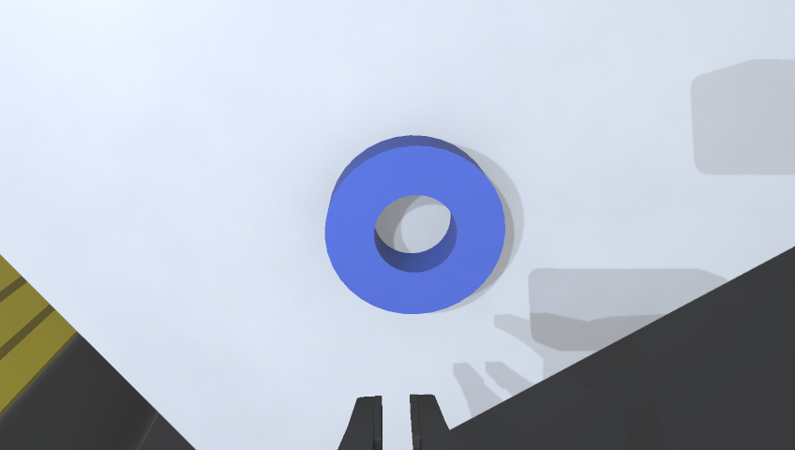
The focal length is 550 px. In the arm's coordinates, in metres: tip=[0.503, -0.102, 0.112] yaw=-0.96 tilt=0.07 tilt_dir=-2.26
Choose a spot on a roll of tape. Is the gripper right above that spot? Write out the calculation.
Roll of tape: pixel (428, 268)
Going straight down, the gripper lands at: (388, 287)
Offset right in the image ~ 0.016 m
Offset up in the image ~ 0.007 m
Image right, in the arm's axes = (cos(yaw), sin(yaw)) = (cos(-0.96), sin(-0.96)) = (0.574, -0.819)
Image up, in the arm's axes = (-sin(yaw), cos(yaw)) = (0.819, 0.574)
Move = offset right * image right + offset up * image up = 0.016 * (0.574, -0.819) + 0.007 * (0.819, 0.574) = (0.015, -0.009) m
Target = tip + move = (0.503, -0.102) + (0.015, -0.009) = (0.518, -0.111) m
Length of the move = sqrt(0.015**2 + (-0.009)**2) = 0.017 m
Lined up (within 0.02 m)? 0.017 < 0.02, so yes
